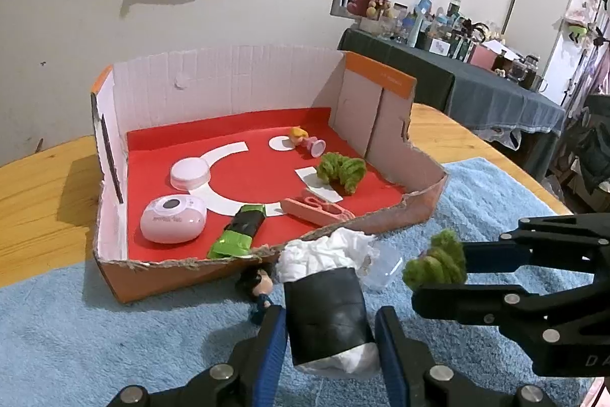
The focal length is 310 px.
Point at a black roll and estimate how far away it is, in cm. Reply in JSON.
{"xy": [325, 310], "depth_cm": 11.4}
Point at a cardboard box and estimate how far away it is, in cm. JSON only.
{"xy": [368, 98], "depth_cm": 32.7}
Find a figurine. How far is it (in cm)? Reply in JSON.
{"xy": [255, 283], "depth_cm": 18.9}
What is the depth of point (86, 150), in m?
0.294
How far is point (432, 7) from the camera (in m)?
1.258
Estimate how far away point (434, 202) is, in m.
0.265
